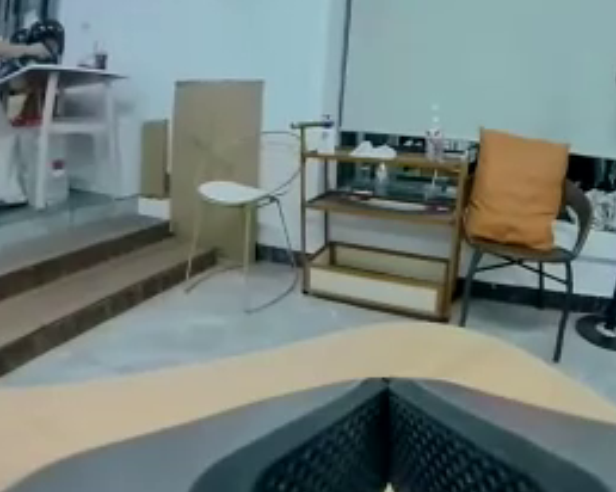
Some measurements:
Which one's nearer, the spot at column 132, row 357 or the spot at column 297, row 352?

spot at column 297, row 352

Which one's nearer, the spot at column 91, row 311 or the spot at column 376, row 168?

spot at column 91, row 311

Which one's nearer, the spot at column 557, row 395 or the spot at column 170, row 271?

spot at column 557, row 395

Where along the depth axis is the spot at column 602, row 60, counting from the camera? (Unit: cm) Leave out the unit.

122

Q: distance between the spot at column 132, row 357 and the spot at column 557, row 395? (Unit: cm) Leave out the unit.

126

